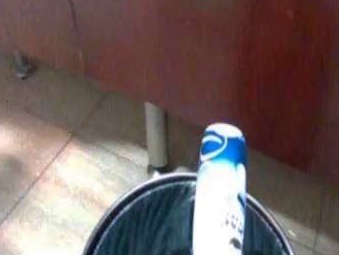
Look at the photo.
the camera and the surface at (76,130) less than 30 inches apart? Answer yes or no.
No.
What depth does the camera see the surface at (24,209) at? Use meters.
Approx. 0.779 meters.
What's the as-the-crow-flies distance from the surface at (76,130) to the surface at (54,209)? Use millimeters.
Approx. 212 millimeters.
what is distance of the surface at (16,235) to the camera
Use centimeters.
Approx. 73.7 centimeters.
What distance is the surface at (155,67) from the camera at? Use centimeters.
Approx. 59.7 centimeters.
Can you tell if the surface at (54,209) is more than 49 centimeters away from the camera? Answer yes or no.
Yes.
